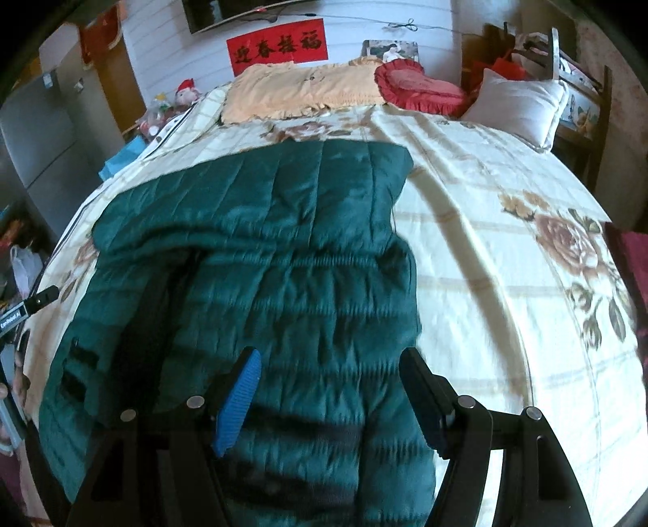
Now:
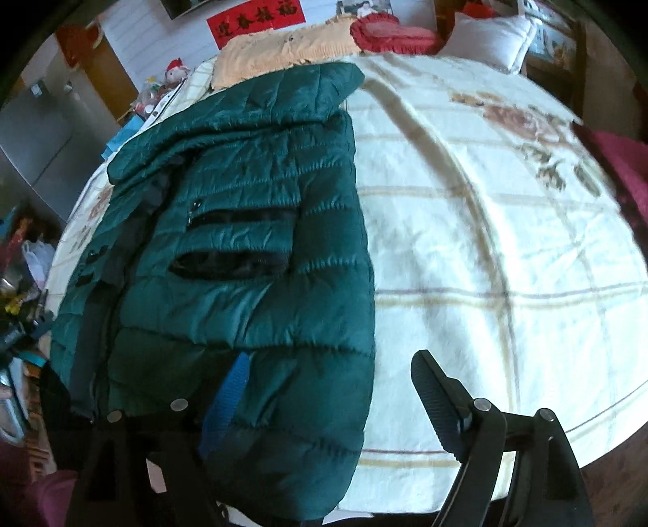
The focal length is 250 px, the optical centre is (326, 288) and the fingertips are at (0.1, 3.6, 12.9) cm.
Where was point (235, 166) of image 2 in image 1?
[262, 314]
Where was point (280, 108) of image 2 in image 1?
[325, 229]
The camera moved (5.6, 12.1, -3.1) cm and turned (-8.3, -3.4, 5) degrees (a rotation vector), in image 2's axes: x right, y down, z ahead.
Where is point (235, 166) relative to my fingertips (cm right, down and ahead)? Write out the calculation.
In image 1: (262, 314)
Lens distortion: too large to triangulate
Estimated depth: about 21.9 cm
Right of the camera: about -9.2 cm
Down from the camera: about -12.3 cm
Offset = (right, down, depth) - fingertips = (-9.2, -12.3, 21.9) - (0.1, 3.6, 12.9) = (-9.3, -15.9, 9.0) cm
Between the fingers? no
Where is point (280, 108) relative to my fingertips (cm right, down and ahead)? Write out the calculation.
In image 1: (325, 229)
Lens distortion: too large to triangulate
Estimated depth: about 22.5 cm
Right of the camera: about -5.2 cm
Down from the camera: about -20.1 cm
Offset = (right, down, depth) - fingertips = (-5.2, -20.1, 22.5) - (0.1, 3.6, 12.9) = (-5.3, -23.7, 9.6) cm
Between the fingers? no
